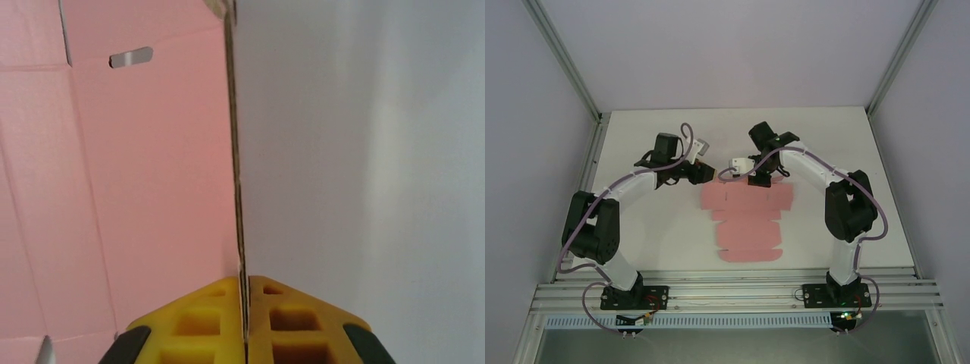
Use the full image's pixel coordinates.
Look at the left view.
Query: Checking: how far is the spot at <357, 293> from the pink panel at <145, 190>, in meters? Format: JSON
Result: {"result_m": 0.149}
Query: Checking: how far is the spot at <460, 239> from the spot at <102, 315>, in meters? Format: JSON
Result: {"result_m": 0.236}
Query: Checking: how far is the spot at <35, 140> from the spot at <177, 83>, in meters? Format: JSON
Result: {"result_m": 0.083}
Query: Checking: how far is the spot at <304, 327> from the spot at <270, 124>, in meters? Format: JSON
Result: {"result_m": 0.125}
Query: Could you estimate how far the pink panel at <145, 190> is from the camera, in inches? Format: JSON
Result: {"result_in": 6.7}
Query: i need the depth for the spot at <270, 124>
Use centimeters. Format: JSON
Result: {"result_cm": 17.7}
